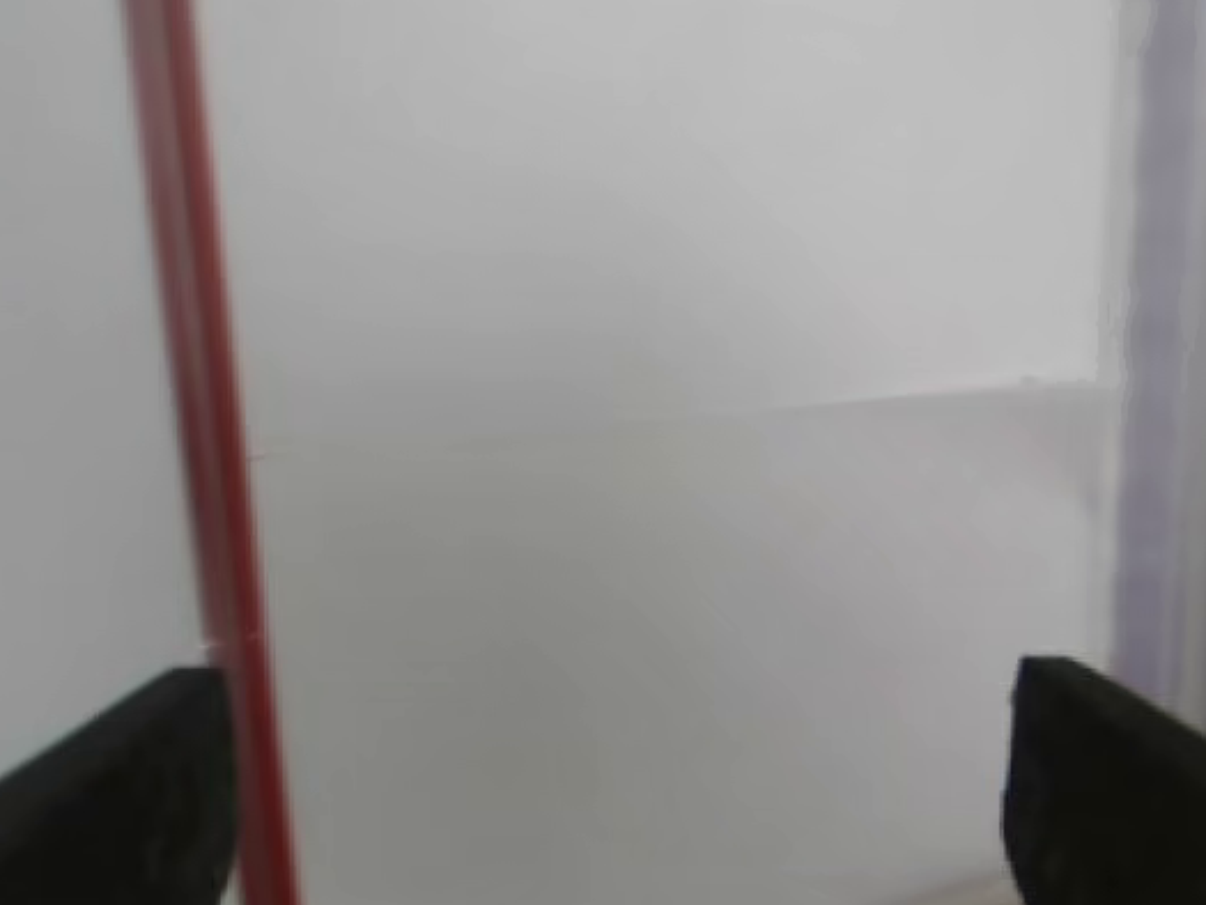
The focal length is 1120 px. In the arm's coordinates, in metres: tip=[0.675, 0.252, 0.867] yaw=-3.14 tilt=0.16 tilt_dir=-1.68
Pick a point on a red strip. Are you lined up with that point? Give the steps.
Red strip: pixel (161, 19)
Spot straight below the gripper: (608, 536)
Gap right in the picture ~ -0.072 m
Gap up in the picture ~ 0.087 m
Picture right, in the arm's axes = (cos(yaw), sin(yaw)) = (cos(-3.14), sin(-3.14)) = (-1.000, -0.002)
Picture up, in the arm's axes = (-sin(yaw), cos(yaw)) = (0.002, -1.000)
Move = gap right * picture right + gap up * picture up = -0.072 * (-1.000, -0.002) + 0.087 * (0.002, -1.000) = (0.072, -0.087) m
Target = tip + move = (0.675, 0.252) + (0.072, -0.087) = (0.747, 0.165) m
Distance to move = sqrt(0.072**2 + (-0.087)**2) = 0.113 m
Lined up (within 0.02 m)? 0.113 >= 0.02, so no
